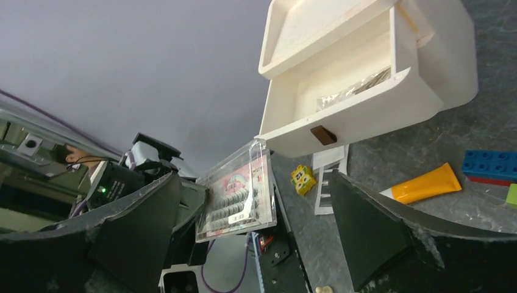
How far do I need to slide sideways to line up with the orange tube? Measure in centimetres.
For the orange tube: 27.0 cm to the right.
What's the approach-axis offset to the lime-green cube from the fingertips? Measure in centimetres.
That'd be 7.5 cm.
How far must the jaws travel forward to reach the level of the orange tube? Measure in centimetres.
That'd be 12.4 cm.
Does the lime-green cube sit on the left-hand side of the gripper in this picture?
no
